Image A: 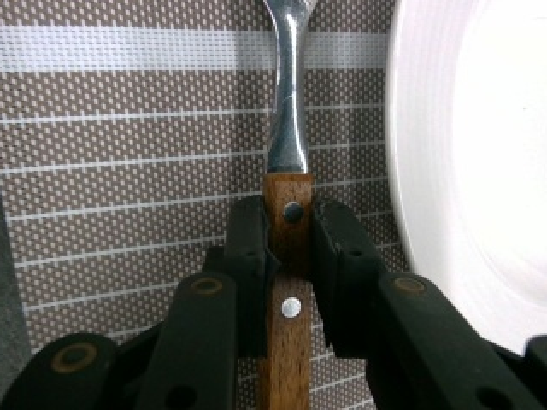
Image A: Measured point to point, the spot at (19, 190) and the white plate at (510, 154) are 0.165 m apart.
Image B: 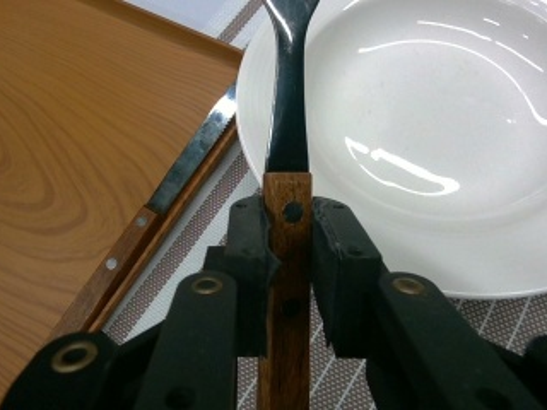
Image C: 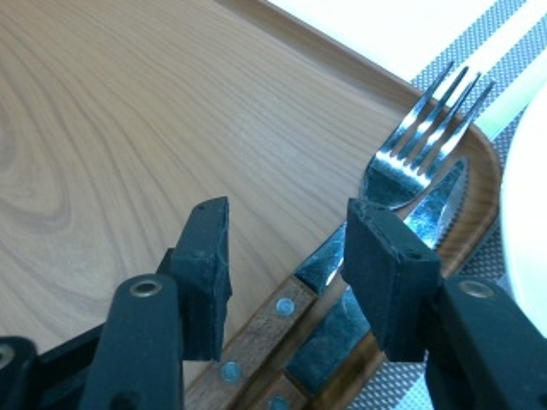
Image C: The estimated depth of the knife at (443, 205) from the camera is 0.143 m.
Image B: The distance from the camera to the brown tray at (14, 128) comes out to 0.244 m.
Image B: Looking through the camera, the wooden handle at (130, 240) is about 0.200 m away.
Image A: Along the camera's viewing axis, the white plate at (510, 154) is 0.144 m out.
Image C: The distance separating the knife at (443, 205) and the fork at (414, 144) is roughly 0.028 m.
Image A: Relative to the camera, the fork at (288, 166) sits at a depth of 0.093 m.
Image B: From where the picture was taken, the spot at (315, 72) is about 0.220 m away.
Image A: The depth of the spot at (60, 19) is 0.091 m.
